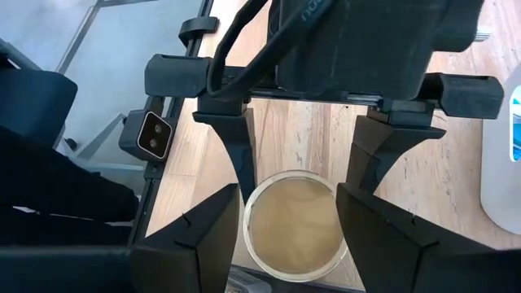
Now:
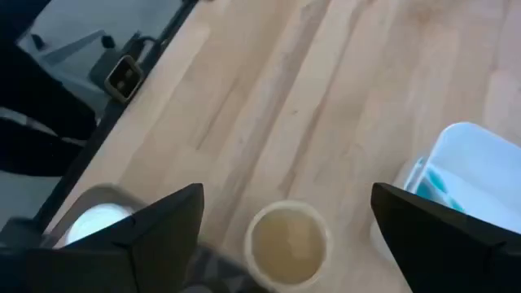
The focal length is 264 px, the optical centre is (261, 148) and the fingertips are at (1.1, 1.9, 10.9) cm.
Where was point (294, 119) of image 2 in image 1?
[349, 113]
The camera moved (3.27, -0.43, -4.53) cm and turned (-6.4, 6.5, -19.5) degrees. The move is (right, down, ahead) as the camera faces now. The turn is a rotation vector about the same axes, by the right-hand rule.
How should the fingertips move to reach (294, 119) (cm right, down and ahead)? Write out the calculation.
In image 1: (349, 113)
Lens distortion: small
Corrected for the turn = (349, 113) rotated by (6.4, -6.5, 19.5) degrees = (330, 111)
Shift in x = 330 - 294 = 36 px
Pixels from centre = 330 - 261 = 69 px
Depth = (focal length · move right - pixels from centre · move ahead) / shift = (264 · 3.27 - 69 · (-4.53)) / 36 = (863.28 - (-312.57)) / 36 = 1175.85 / 36 = 32.7 cm
Right of the camera = (x - centre x) · depth / focal length = (294 - 261) · 32.7 / 264 = 4.1 cm
Down from the camera = (y - centre y) · depth / focal length = (119 - 148) · 32.7 / 264 = -3.6 cm
From the fingertips = (right, down, depth) - fingertips = (4.1, -3.6, 32.7) - (1.1, 1.9, 10.9) = (3.0, -5.5, 21.8) cm
Is that point where the fingertips would close? no
